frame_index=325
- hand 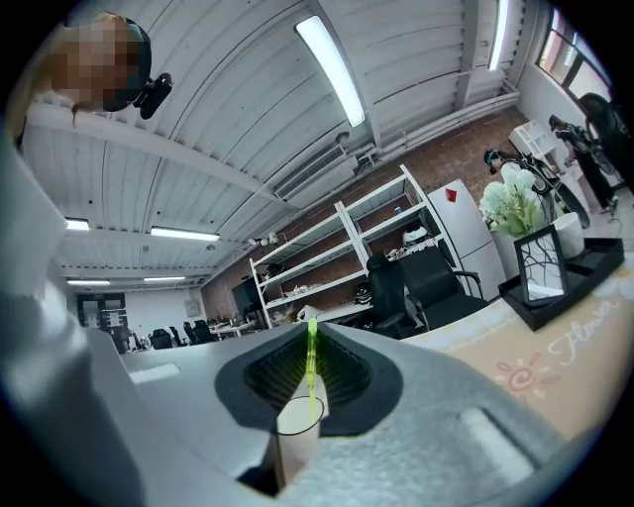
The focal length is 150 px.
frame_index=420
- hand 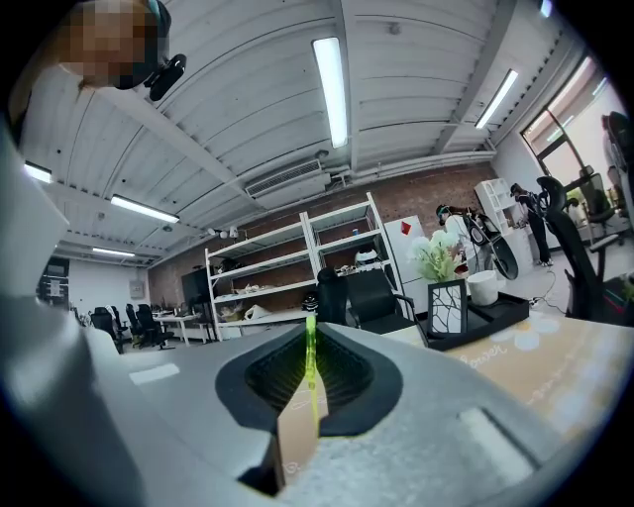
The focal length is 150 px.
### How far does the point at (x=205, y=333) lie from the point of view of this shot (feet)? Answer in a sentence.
The point at (x=205, y=333) lies at roughly 8.9 ft from the camera.

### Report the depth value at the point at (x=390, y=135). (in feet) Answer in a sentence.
Relative to the camera, the point at (x=390, y=135) sits at a depth of 6.3 ft.

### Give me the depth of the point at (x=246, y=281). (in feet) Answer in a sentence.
As far as I can tell, the point at (x=246, y=281) is 9.2 ft from the camera.

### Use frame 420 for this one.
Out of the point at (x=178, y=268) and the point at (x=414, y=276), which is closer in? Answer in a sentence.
Measured from the camera, the closer of the point at (x=178, y=268) and the point at (x=414, y=276) is the point at (x=414, y=276).

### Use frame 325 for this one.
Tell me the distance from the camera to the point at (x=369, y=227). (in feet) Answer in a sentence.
The distance between the camera and the point at (x=369, y=227) comes out to 7.8 ft.

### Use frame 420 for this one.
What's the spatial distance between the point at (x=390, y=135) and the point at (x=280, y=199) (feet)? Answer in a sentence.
A string stretched from the point at (x=390, y=135) to the point at (x=280, y=199) would measure 7.2 ft.

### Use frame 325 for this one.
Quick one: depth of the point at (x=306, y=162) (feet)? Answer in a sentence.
Looking through the camera, the point at (x=306, y=162) is about 7.2 ft away.

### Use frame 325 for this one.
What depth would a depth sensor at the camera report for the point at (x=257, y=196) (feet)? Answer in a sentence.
From the lens, the point at (x=257, y=196) is about 8.2 ft away.

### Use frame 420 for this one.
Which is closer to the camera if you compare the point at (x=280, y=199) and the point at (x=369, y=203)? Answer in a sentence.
Of the two, the point at (x=280, y=199) and the point at (x=369, y=203), the one nearest the camera is the point at (x=369, y=203).

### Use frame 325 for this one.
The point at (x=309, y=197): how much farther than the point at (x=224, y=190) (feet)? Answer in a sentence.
Taking the point at (x=224, y=190) as the reference, the point at (x=309, y=197) is farther away by 1.8 ft.

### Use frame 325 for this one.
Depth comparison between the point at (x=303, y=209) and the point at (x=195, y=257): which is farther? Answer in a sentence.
Between the point at (x=303, y=209) and the point at (x=195, y=257), the object deeper in the scene is the point at (x=195, y=257).

